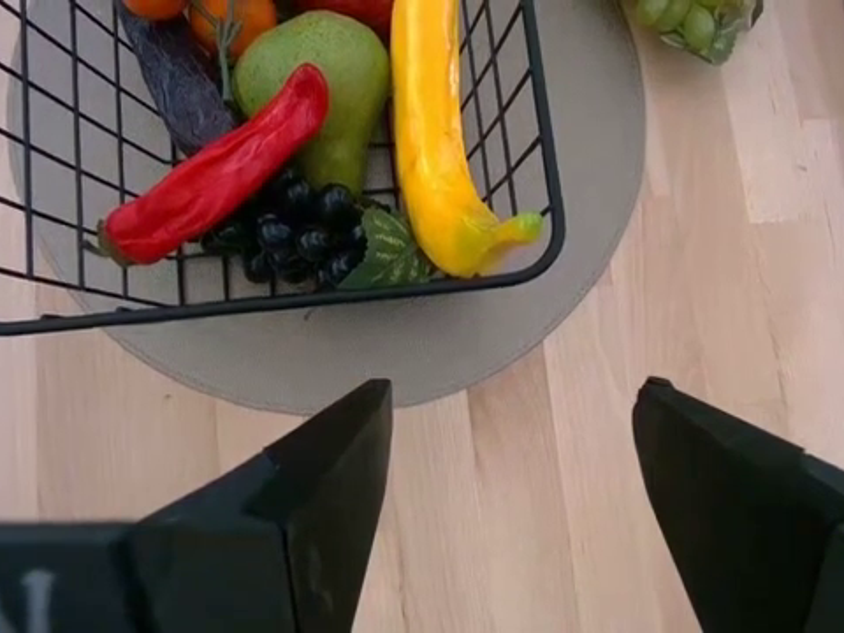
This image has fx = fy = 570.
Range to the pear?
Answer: around 0.276 m
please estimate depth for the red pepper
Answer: around 0.258 m
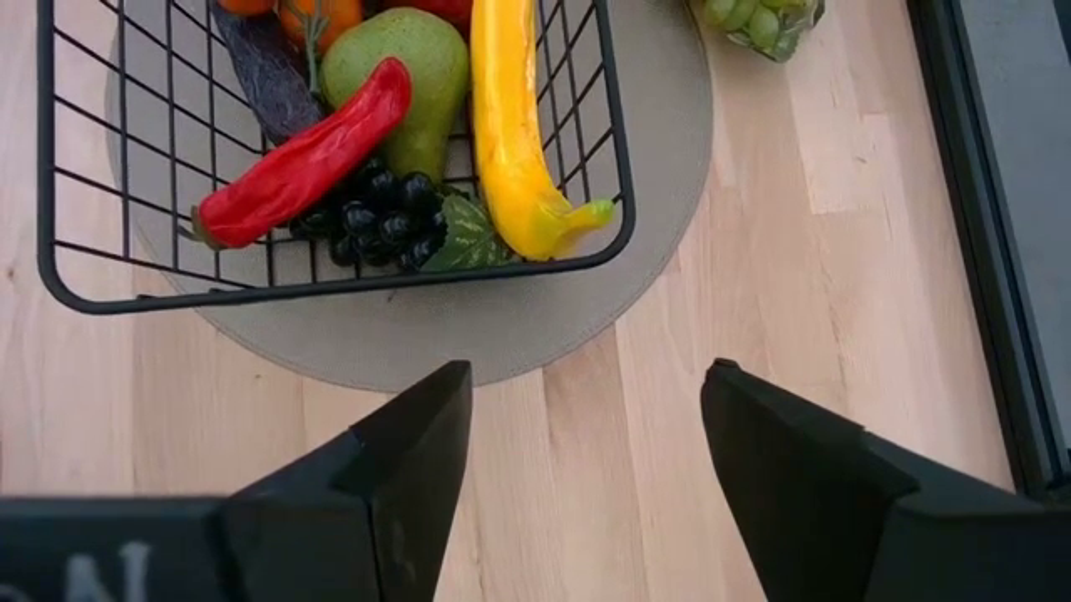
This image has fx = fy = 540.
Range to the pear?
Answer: around 0.276 m
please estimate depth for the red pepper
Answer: around 0.258 m
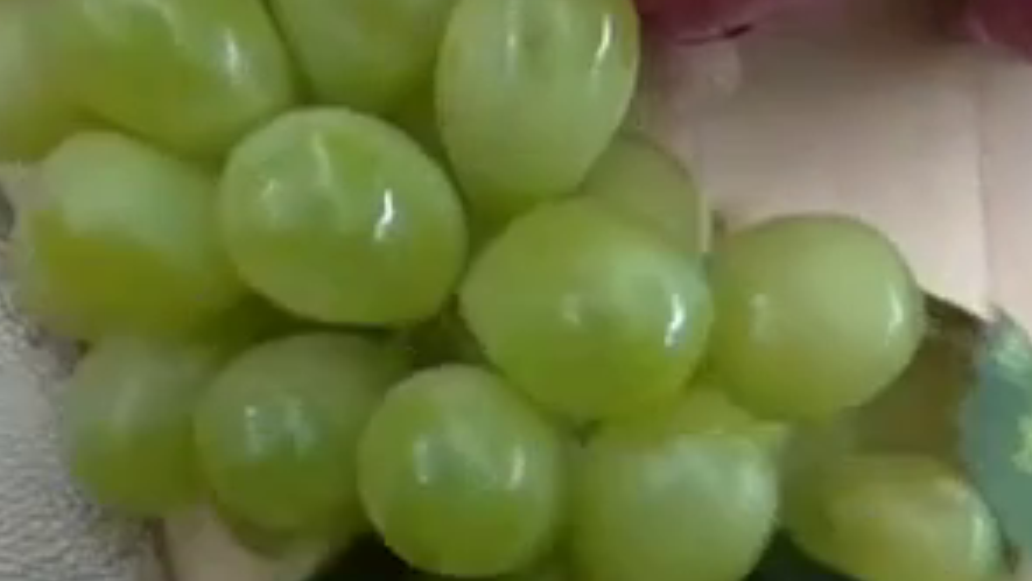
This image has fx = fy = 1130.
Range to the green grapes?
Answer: around 0.093 m
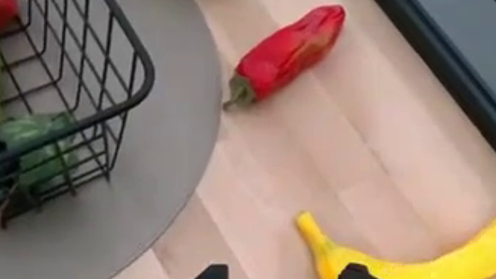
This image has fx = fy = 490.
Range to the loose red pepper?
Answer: around 0.390 m
